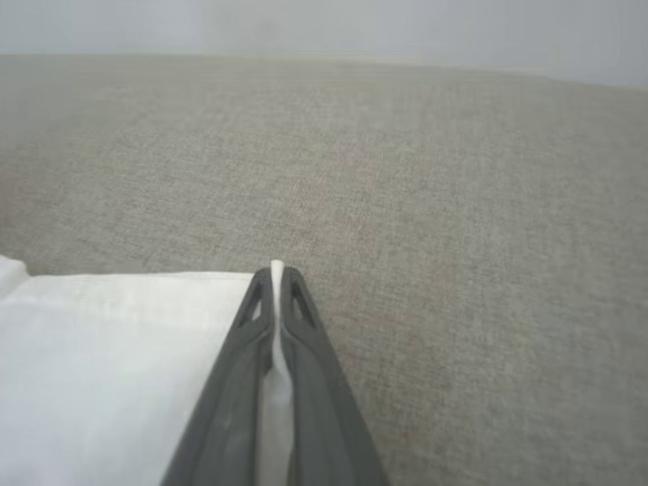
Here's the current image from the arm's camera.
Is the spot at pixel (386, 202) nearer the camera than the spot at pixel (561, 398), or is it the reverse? Looks like the spot at pixel (561, 398).
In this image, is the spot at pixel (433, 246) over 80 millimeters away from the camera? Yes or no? yes
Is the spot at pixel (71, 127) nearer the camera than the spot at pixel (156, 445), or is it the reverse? The spot at pixel (156, 445) is closer to the camera.
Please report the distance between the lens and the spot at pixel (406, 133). That's 155 millimeters.
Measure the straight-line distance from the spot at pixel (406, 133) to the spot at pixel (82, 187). ~147 millimeters
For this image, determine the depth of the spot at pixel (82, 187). The spot at pixel (82, 187) sits about 135 millimeters away.
